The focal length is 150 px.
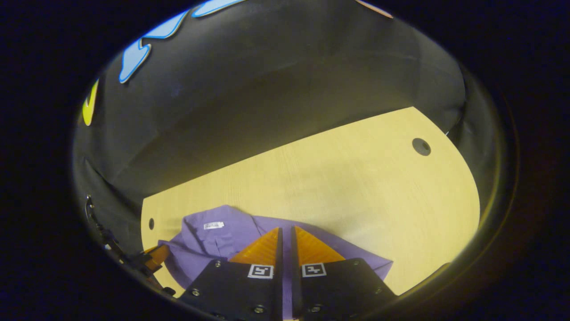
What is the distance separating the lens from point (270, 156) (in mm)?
330

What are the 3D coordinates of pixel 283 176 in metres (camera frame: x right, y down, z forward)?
(-0.004, 0.029, 0.290)

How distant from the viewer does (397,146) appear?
251mm

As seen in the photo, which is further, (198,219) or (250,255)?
(198,219)

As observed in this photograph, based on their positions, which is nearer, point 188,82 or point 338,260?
point 338,260

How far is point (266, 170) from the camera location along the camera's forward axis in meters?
0.311

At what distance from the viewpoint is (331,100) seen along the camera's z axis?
27.8cm

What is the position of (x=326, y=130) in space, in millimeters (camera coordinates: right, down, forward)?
(107, -101, 358)

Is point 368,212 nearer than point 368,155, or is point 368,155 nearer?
point 368,212

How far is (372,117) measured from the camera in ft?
1.051

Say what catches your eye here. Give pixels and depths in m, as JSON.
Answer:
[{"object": "garment", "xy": [209, 240], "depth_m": 0.229}]

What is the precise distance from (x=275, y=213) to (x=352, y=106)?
329mm

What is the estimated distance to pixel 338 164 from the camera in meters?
0.272

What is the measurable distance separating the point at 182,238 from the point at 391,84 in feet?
2.295

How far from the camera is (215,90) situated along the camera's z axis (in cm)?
19.5

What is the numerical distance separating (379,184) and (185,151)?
43.3cm

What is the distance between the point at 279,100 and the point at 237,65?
4.48 inches

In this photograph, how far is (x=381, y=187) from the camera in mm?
218
